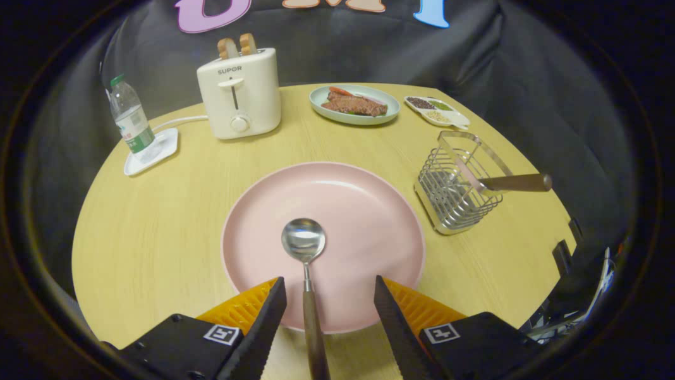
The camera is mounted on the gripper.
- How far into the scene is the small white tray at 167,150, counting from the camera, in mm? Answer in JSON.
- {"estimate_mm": 284}
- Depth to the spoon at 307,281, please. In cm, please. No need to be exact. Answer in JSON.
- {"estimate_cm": 16}
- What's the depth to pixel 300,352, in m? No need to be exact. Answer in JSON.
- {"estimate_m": 0.12}
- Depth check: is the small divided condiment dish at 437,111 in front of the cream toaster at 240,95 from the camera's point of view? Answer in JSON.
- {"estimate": false}
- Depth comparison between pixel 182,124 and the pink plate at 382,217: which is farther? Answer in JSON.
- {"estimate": "pixel 182,124"}
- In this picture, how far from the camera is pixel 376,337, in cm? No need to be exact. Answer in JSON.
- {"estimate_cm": 14}
